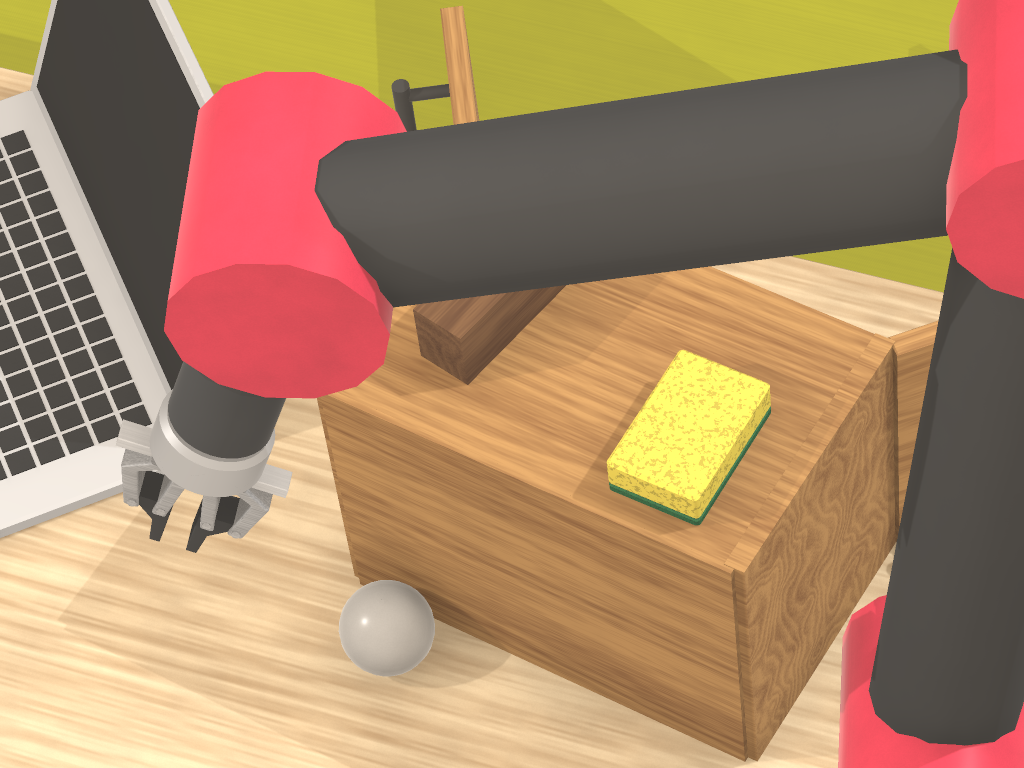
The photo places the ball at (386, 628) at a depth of 231 centimetres.
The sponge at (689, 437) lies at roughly 216 centimetres from the camera.
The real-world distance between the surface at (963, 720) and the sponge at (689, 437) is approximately 25 centimetres.
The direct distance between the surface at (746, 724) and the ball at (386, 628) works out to 22 centimetres.
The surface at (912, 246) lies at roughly 279 centimetres from the camera.
